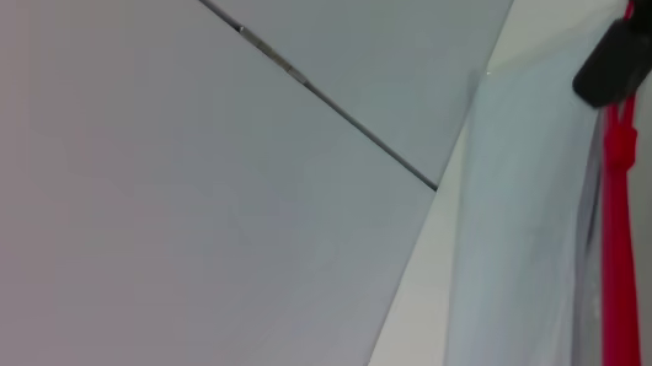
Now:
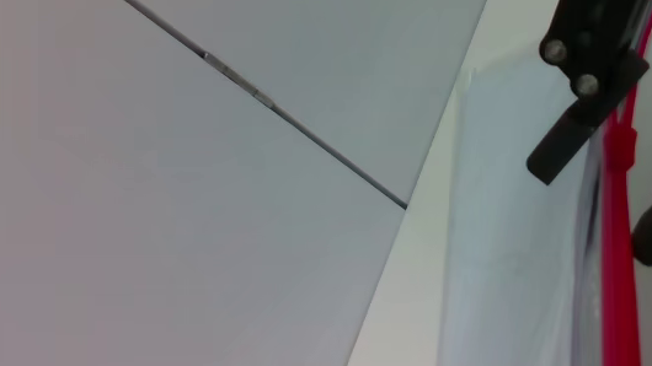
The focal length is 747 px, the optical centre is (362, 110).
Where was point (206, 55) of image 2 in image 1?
[241, 29]
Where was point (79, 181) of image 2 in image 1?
[115, 149]
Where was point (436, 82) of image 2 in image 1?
[467, 64]
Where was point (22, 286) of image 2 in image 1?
[58, 252]
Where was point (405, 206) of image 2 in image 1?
[435, 188]
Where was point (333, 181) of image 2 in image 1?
[364, 159]
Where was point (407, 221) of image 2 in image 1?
[436, 203]
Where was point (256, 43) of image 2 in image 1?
[290, 19]
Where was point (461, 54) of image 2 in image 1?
[494, 37]
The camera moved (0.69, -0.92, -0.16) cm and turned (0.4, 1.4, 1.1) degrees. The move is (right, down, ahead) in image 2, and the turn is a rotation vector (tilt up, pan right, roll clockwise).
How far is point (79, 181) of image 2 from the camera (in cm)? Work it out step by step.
In image 1: (115, 149)
Lens distortion: small
Without the rotation = (115, 149) rotated by (-0.4, -1.4, -1.1) degrees = (95, 160)
Disparity in y = 160 - 181 = -21 px
Pixels from centre = 160 - 110 = 50 px
Depth = (focal length * move down - pixels from centre * move ahead) / disparity = (747 * (-0.92) - 50 * (-0.16)) / (-21) = (-687.24 - (-8)) / (-21) = -679.24 / (-21) = 32.3 cm
